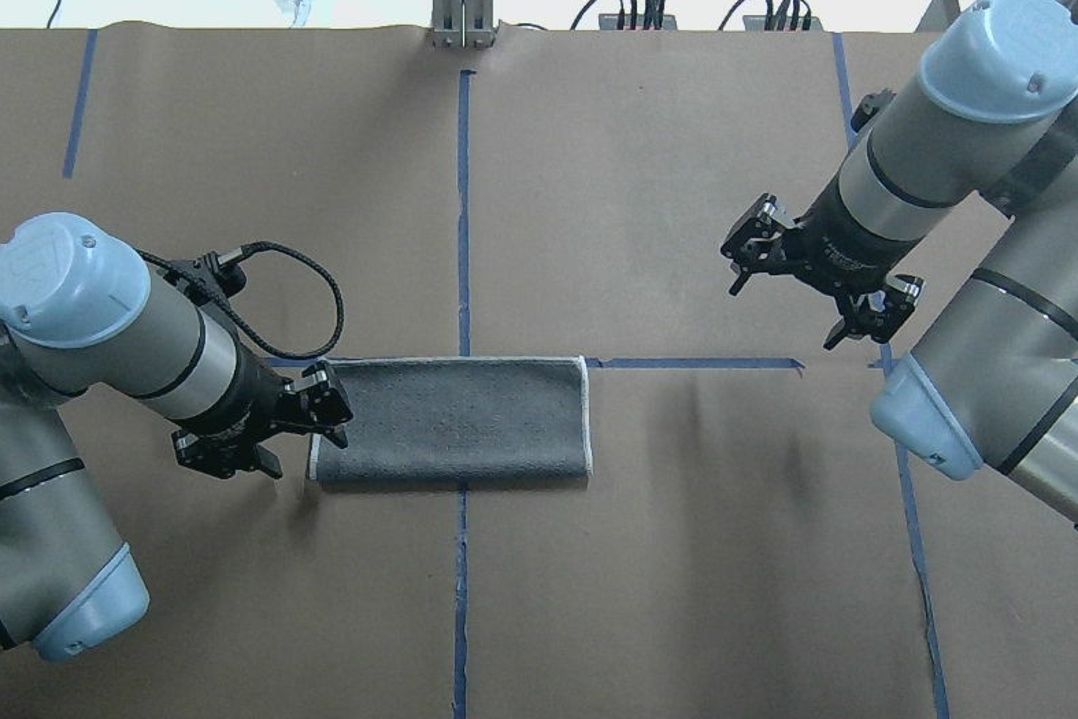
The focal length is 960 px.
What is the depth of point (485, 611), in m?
0.817
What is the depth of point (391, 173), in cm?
97.7
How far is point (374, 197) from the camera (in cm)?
96.6
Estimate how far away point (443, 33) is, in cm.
100.7
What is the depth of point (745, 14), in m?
1.155
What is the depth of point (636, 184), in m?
0.973
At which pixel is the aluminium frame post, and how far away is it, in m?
(462, 15), 0.990 m
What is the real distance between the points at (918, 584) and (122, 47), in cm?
95.5
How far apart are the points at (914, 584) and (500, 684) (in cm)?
36.7
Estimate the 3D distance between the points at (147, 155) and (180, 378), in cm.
47.3
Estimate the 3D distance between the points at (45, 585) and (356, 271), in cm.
46.7
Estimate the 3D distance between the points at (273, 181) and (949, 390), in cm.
68.3
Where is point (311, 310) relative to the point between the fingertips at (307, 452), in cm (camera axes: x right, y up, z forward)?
-1.2, 13.9, 8.5
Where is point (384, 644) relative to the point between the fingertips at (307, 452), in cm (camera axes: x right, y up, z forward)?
7.0, -16.2, -2.9
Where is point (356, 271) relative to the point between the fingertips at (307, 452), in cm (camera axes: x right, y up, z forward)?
2.9, 17.9, 10.1
